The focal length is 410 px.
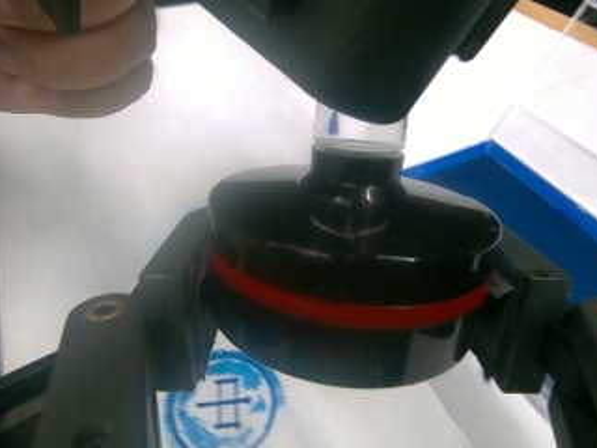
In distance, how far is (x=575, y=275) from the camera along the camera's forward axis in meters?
0.181

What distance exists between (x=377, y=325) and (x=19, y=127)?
29.7cm

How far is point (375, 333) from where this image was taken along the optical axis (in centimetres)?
6.3

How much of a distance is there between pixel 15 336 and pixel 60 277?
31 mm

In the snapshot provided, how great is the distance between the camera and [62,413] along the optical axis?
48 mm

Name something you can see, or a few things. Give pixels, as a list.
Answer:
- red ring (346, 308)

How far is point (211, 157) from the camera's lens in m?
0.252

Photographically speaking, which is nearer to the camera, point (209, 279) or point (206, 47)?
point (209, 279)

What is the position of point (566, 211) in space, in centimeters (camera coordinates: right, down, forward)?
(13.8, -0.6, 20.7)

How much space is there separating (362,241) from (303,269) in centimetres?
1.0

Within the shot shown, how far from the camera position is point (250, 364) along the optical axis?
0.165 m

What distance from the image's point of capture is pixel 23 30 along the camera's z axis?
107 mm

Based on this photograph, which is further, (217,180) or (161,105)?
(161,105)

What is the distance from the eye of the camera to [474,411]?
0.506 feet

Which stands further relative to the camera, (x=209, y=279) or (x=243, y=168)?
(x=243, y=168)

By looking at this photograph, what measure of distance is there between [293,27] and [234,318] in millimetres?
47

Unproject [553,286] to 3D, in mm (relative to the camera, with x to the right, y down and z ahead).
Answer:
(42, 10, 67)

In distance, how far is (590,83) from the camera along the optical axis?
330 millimetres
